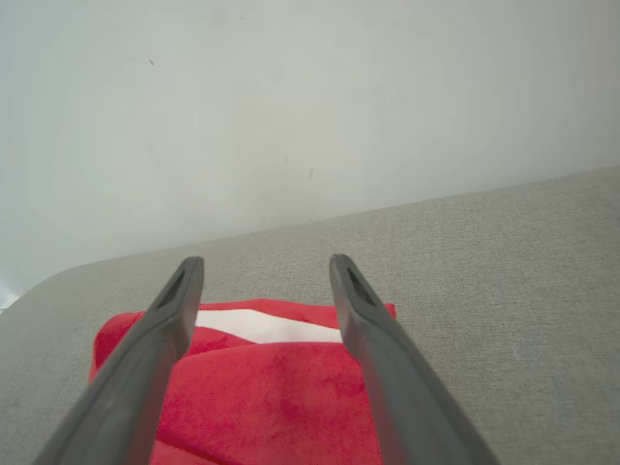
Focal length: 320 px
Which is nearer to the camera, would you say: the point at column 70, row 437 or the point at column 67, row 175? Reply in plain English. -> The nearer to the camera, of the point at column 70, row 437 and the point at column 67, row 175, is the point at column 70, row 437.
I need to know which of the point at column 85, row 256 and the point at column 88, row 320 is farther from the camera. Reply in plain English. -> Given the point at column 85, row 256 and the point at column 88, row 320, the farther one from the lens is the point at column 85, row 256.
the depth at the point at column 75, row 44 (metres)? Reply in plain English. -> In camera coordinates, the point at column 75, row 44 has a depth of 0.452 m.
Camera-to-point at column 235, row 59 range (metres)? Reply in plain English. -> Along the camera's viewing axis, the point at column 235, row 59 is 0.438 m out.
How far is the point at column 475, row 170 from me, looking through this camera (metres)? Reply in plain English. -> Along the camera's viewing axis, the point at column 475, row 170 is 0.478 m out.
